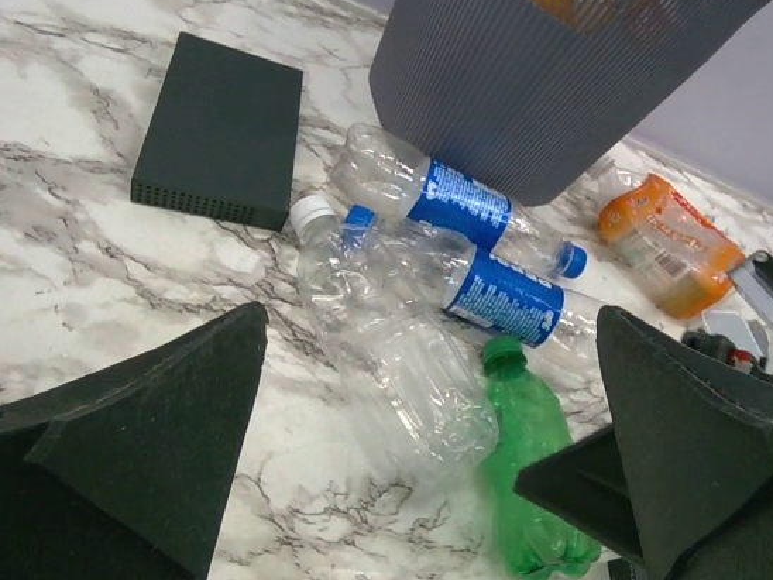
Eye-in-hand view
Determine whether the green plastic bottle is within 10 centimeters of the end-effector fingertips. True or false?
False
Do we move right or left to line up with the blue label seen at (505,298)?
Right
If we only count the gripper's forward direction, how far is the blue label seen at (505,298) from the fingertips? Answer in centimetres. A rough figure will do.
15 centimeters
